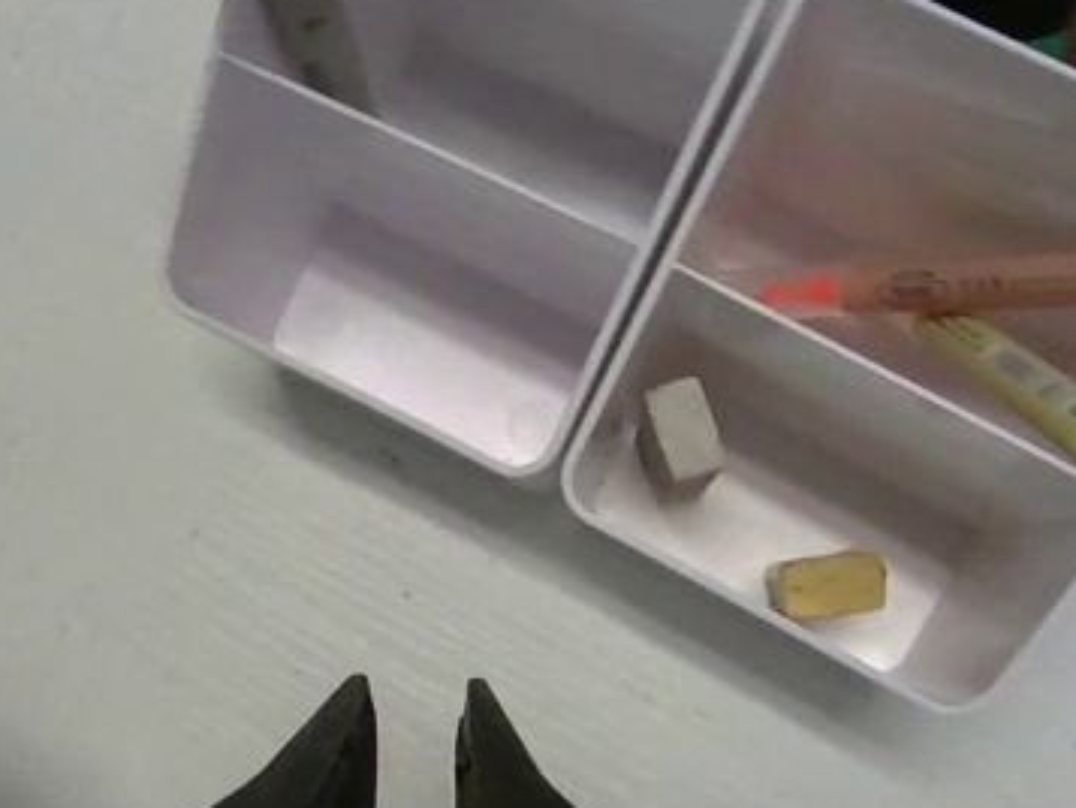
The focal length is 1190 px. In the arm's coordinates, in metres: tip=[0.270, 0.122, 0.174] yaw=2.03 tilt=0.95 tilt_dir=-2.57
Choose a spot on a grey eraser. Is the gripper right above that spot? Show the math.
Grey eraser: at (682, 453)
Going straight down, the gripper lands at: (531, 672)
Offset right in the image ~ 0.037 m
Offset up in the image ~ 0.048 m
Image right, in the arm's axes = (cos(yaw), sin(yaw)) = (cos(2.03), sin(2.03)) = (-0.443, 0.896)
Image up, in the arm's axes = (-sin(yaw), cos(yaw)) = (-0.896, -0.443)
Move = offset right * image right + offset up * image up = 0.037 * (-0.443, 0.896) + 0.048 * (-0.896, -0.443) = (-0.059, 0.012) m
New position = tip + move = (0.270, 0.122) + (-0.059, 0.012) = (0.211, 0.134) m
Length of the move = sqrt((-0.059)**2 + 0.012**2) = 0.060 m
Lined up (within 0.02 m)? 0.060 >= 0.02, so no
